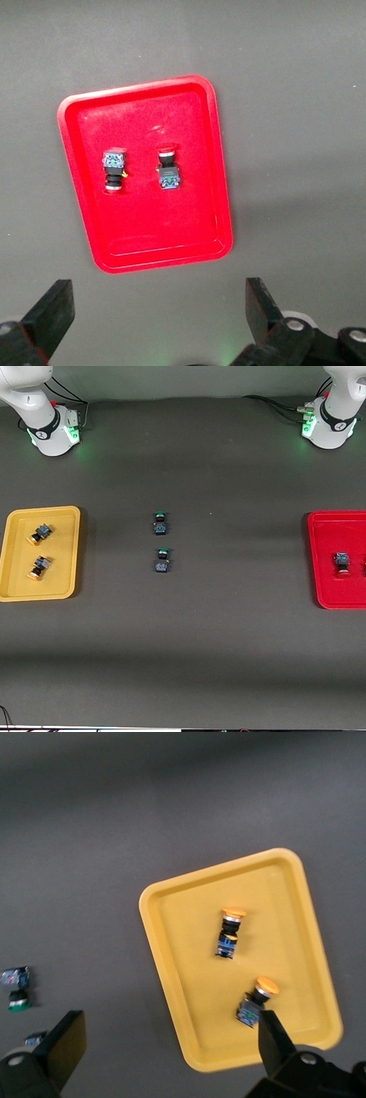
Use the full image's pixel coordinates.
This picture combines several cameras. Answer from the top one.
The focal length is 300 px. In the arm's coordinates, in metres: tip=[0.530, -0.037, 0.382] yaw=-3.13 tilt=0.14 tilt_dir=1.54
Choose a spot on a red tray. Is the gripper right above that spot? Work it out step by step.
Red tray: pixel (139, 221)
Where the gripper would land: (174, 175)
Gap right in the picture: about -0.070 m
Gap up in the picture: about -0.095 m
Picture right, in the arm's axes = (cos(yaw), sin(yaw)) = (cos(-3.13), sin(-3.13)) = (-1.000, -0.012)
Picture up, in the arm's axes = (-sin(yaw), cos(yaw)) = (0.012, -1.000)
Move = gap right * picture right + gap up * picture up = -0.070 * (-1.000, -0.012) + (-0.095) * (0.012, -1.000) = (0.069, 0.096) m
Goal = tip + move = (0.530, -0.037) + (0.069, 0.096) = (0.599, 0.059) m
Distance to move = sqrt(0.069^2 + 0.096^2) = 0.118 m
Lined up (within 0.02 m)? 0.118 >= 0.02, so no
